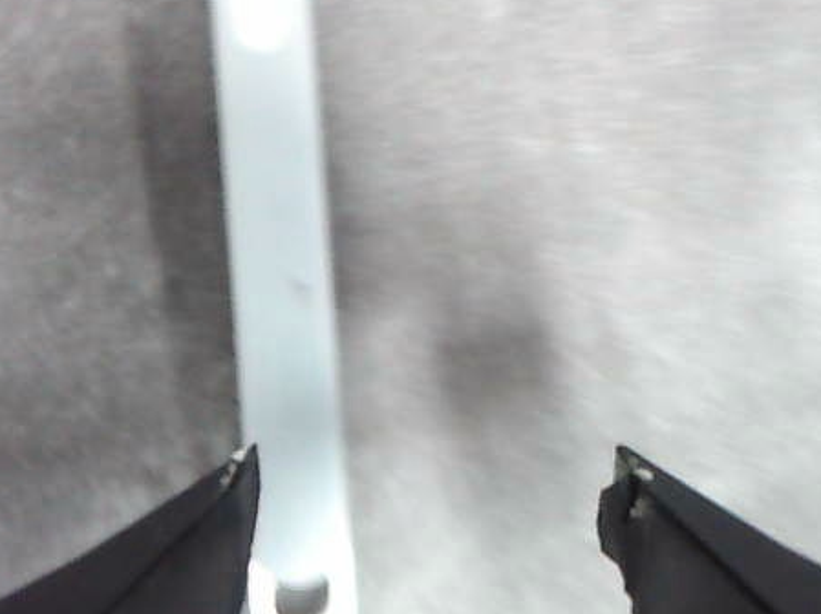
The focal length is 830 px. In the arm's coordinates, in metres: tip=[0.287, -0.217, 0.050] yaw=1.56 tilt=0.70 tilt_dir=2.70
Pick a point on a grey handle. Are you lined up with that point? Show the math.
Grey handle: pixel (278, 234)
Going straight down, the gripper lands at: (371, 491)
Gap right in the picture ≈ -0.023 m
Gap up in the picture ≈ 0.051 m
Picture right, in the arm's axes = (cos(yaw), sin(yaw)) = (cos(1.56), sin(1.56)) = (0.011, 1.000)
Picture up, in the arm's axes = (-sin(yaw), cos(yaw)) = (-1.000, 0.011)
Move = gap right × picture right + gap up × picture up = -0.023 × (0.011, 1.000) + 0.051 × (-1.000, 0.011) = (-0.051, -0.022) m
Target = tip + move = (0.287, -0.217) + (-0.051, -0.022) = (0.236, -0.239) m
Distance to move = √((-0.051)² + (-0.022)²) = 0.056 m
Lined up (within 0.02 m)? 0.056 ≥ 0.02, so no
